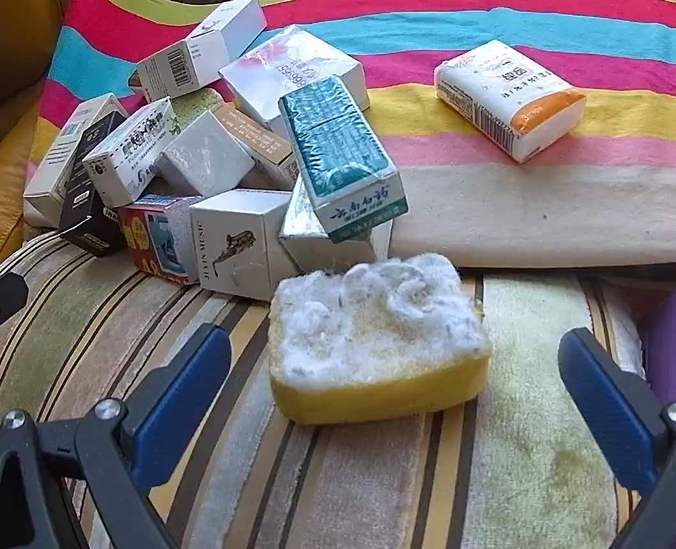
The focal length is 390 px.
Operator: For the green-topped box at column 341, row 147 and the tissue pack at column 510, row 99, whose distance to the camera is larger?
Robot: The tissue pack
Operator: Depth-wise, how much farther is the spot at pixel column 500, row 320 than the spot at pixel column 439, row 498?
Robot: 4.7 centimeters
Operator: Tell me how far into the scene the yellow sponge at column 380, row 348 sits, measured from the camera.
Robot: 10.9 centimeters
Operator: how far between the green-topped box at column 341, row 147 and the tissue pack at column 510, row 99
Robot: 9.8 centimeters
